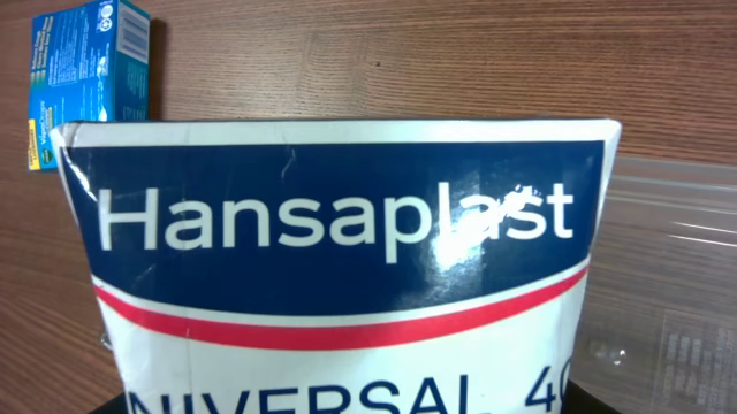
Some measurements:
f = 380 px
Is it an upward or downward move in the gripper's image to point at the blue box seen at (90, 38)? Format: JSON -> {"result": "up"}
